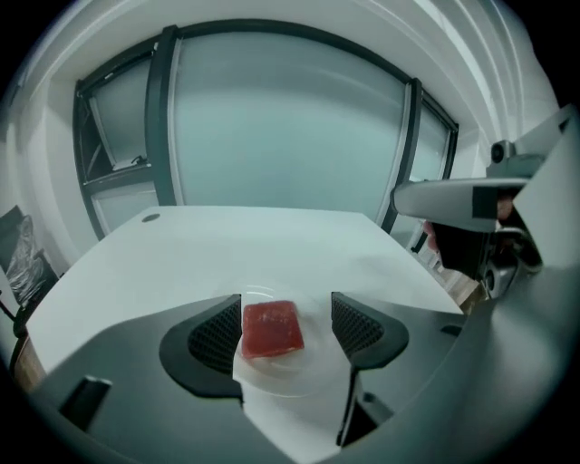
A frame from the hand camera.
- depth order pixel (317, 280) vs pixel (386, 136) - farther: pixel (386, 136)
- sensor-to-pixel (354, 243) distance: 352 millimetres
- pixel (366, 118) z-depth: 683 millimetres
- viewer distance to pixel (301, 192): 881 millimetres
